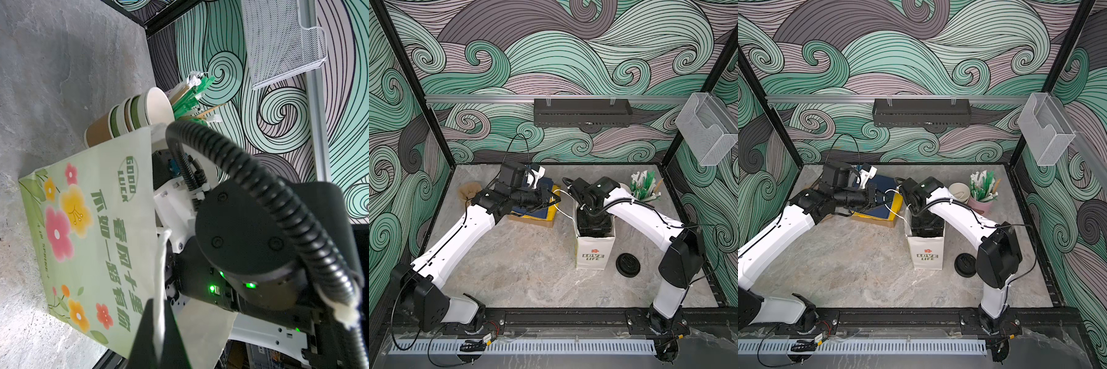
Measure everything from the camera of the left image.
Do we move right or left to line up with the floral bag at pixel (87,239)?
Left.

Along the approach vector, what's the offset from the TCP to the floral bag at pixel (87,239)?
Approximately 0.105 m.

